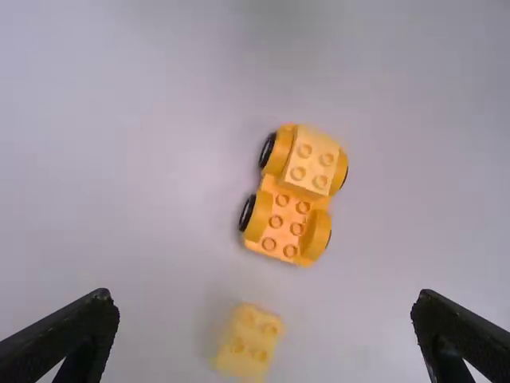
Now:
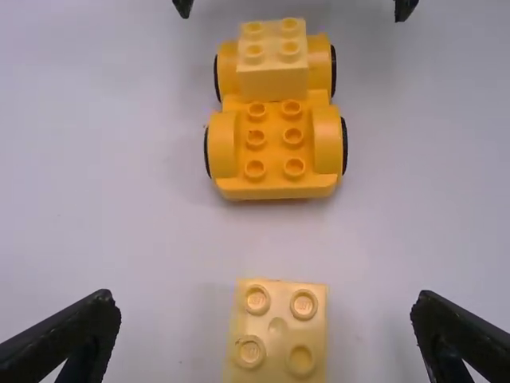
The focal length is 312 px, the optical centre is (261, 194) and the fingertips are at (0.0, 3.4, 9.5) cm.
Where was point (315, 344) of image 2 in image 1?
[269, 350]
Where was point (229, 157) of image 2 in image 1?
[259, 231]
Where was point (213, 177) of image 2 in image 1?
[244, 236]
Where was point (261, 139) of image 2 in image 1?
[280, 223]
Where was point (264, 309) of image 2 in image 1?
[250, 327]
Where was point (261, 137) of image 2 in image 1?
[280, 222]
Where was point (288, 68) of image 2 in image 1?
[315, 191]
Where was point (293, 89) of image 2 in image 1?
[311, 197]
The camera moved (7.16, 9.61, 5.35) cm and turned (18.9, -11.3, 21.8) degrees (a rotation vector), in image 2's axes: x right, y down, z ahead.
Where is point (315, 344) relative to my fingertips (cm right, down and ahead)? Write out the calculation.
Match in image 1: (269, 350)
Lens distortion: small
Corrected for the turn = (269, 350) rotated by (-18.9, 11.3, -21.8) degrees = (443, 488)
Disparity in y = 488 - 344 = 144 px
Pixels from centre = 488 - 194 = 294 px
Depth = (focal length * move down - pixels from centre * move ahead) / disparity = (312 * 9.61 - 294 * 5.35) / 144 = (2998.32 - 1572.9) / 144 = 1425.42 / 144 = 9.9 cm
Right of the camera = (x - centre x) * depth / focal length = (315 - 261) * 9.9 / 312 = 1.7 cm
Down from the camera = (y - centre y) * depth / focal length = (344 - 194) * 9.9 / 312 = 4.8 cm
From the fingertips = (right, down, depth) - fingertips = (1.7, 4.8, 9.9) - (0.0, 3.4, 9.5) = (1.7, 1.4, 0.4) cm
Would closing now pinch that exact spot? maybe
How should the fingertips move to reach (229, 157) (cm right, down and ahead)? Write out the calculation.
Match in image 1: (259, 231)
Lens distortion: small
Corrected for the turn = (259, 231) rotated by (-18.9, 11.3, -21.8) degrees = (360, 329)
Disparity in y = 329 - 157 = 172 px
Pixels from centre = 329 - 194 = 135 px
Depth = (focal length * move down - pixels from centre * move ahead) / disparity = (312 * 9.61 - 135 * 5.35) / 172 = (2998.32 - 722.25) / 172 = 2276.07 / 172 = 13.2 cm
Right of the camera = (x - centre x) * depth / focal length = (229 - 261) * 13.2 / 312 = -1.4 cm
Down from the camera = (y - centre y) * depth / focal length = (157 - 194) * 13.2 / 312 = -1.6 cm
From the fingertips = (right, down, depth) - fingertips = (-1.4, -1.6, 13.2) - (0.0, 3.4, 9.5) = (-1.4, -5.0, 3.7) cm
Would closing now pinch that exact spot? no
